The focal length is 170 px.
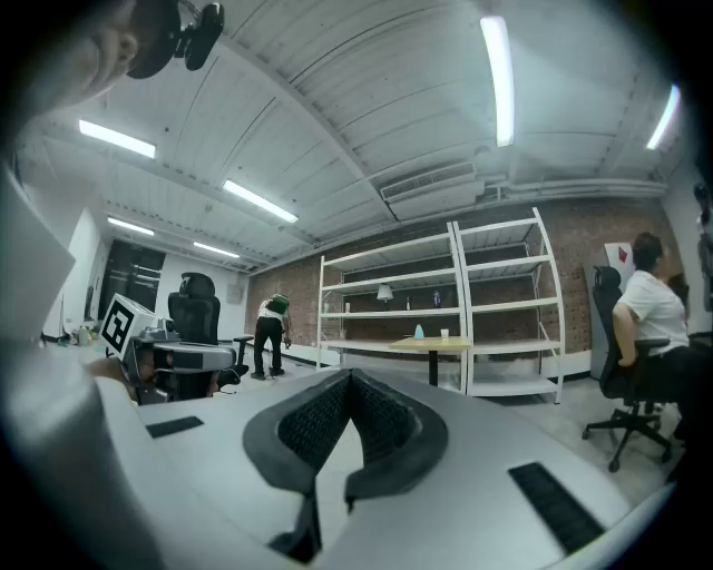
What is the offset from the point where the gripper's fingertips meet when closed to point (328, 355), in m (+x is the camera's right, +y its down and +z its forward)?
(-0.467, 1.274, 2.954)

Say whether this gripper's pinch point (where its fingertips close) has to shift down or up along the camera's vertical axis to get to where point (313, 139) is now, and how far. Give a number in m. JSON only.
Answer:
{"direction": "up", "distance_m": 1.772}

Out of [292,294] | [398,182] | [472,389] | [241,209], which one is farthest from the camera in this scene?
[292,294]

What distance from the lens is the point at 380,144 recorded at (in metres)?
1.650

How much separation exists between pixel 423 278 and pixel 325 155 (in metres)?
2.018

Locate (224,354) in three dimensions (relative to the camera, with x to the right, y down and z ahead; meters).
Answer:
(-0.161, 0.086, 0.173)

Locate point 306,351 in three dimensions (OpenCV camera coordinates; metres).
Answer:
(-0.974, 1.378, 3.369)

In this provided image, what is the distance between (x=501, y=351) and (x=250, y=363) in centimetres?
397.6

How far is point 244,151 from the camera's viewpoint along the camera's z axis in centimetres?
158.2

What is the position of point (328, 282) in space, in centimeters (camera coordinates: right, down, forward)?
(-52.2, -8.7, 349.9)

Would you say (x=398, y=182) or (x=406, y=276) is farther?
(x=398, y=182)

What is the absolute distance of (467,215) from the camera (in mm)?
2222

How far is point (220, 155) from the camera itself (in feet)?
4.982

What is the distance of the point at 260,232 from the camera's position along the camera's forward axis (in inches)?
137.60

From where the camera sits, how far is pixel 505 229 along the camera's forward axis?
1.439m

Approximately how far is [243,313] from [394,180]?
6.079 meters

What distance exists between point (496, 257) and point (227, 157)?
389.0 centimetres

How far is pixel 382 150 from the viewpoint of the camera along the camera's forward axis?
174.3 centimetres

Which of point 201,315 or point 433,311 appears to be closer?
point 201,315

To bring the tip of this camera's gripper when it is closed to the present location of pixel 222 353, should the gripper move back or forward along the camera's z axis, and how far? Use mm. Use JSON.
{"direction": "forward", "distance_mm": 65}

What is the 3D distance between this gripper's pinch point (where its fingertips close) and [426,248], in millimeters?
2330

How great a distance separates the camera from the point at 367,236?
3203mm

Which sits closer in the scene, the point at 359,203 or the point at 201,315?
the point at 201,315

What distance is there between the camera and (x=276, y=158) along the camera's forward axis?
177.0 cm

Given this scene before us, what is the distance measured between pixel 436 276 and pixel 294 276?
11.048 ft

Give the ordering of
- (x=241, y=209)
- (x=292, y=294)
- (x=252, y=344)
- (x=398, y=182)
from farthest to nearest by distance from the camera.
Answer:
(x=252, y=344), (x=292, y=294), (x=241, y=209), (x=398, y=182)

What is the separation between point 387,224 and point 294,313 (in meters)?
2.836
